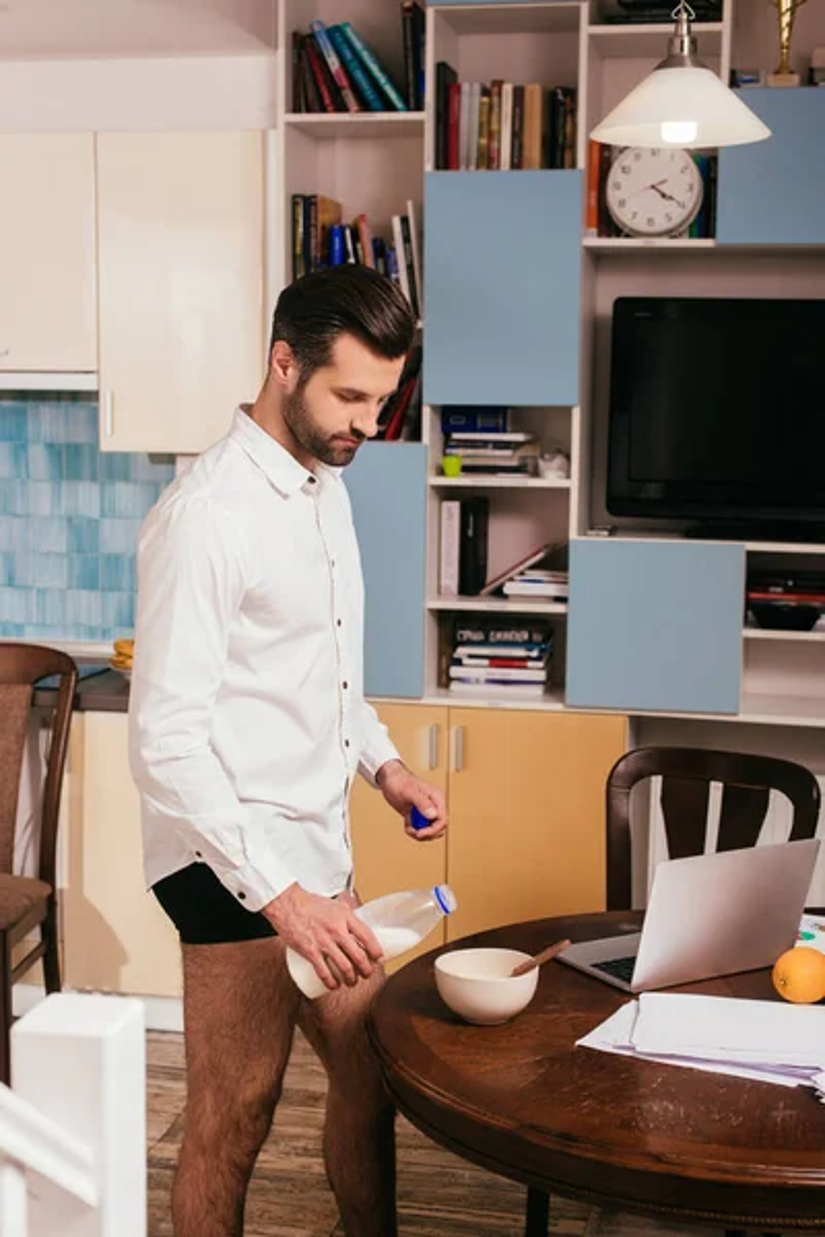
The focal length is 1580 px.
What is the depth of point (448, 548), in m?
3.795
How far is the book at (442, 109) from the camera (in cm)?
364.3
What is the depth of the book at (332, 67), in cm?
372.3
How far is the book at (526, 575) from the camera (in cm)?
384.2
